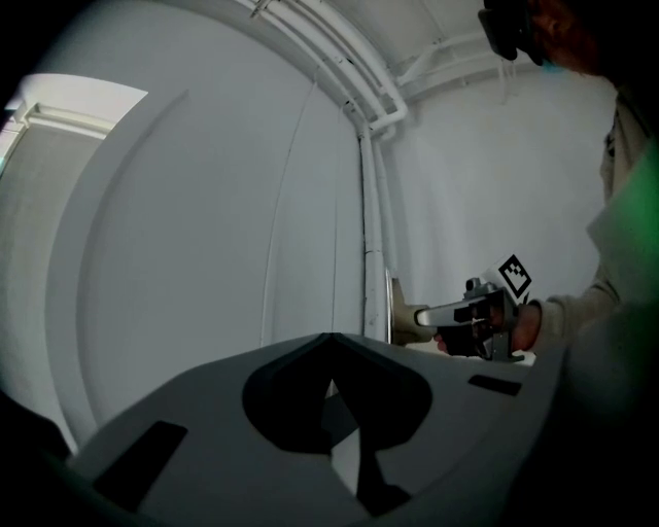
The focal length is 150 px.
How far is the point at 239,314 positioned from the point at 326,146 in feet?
2.836

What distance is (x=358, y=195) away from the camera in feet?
2.957

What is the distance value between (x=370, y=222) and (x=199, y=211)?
781mm

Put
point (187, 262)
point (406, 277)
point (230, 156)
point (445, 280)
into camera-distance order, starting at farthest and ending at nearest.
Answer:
point (406, 277)
point (445, 280)
point (230, 156)
point (187, 262)

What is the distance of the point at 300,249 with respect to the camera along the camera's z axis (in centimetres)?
51.9

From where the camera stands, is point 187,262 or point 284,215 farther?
point 284,215

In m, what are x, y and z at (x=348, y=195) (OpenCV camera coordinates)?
(0.099, -0.367, 0.806)

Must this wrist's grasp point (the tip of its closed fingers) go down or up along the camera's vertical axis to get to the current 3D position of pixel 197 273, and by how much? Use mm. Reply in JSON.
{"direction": "up", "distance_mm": 29}

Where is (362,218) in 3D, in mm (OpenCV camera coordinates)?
(192, -257, 889)

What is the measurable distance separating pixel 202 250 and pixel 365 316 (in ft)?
2.382

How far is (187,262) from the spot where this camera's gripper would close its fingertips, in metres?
0.357

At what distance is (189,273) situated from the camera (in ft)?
0.882

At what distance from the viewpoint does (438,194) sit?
101.6 cm

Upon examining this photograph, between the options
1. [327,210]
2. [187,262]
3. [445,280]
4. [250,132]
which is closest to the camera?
[187,262]

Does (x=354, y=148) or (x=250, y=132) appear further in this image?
(x=354, y=148)

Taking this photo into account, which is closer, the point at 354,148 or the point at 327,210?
the point at 327,210

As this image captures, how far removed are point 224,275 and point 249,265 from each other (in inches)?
2.73

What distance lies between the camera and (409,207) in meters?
1.159

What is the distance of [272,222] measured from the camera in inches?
17.57

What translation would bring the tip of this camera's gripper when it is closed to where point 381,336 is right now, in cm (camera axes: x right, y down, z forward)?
(23.7, 30.3, 57.6)

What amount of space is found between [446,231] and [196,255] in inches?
52.05

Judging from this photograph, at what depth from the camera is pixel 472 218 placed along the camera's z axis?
2.740 feet

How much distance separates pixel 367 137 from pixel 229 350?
151.6 cm

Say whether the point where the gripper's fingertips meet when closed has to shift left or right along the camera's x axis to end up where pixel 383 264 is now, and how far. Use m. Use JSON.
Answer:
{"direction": "right", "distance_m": 0.268}

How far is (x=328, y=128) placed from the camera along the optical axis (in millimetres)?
770

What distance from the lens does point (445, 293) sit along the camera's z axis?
88.6 centimetres

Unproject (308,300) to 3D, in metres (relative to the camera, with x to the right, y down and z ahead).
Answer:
(-0.075, 0.130, 0.518)
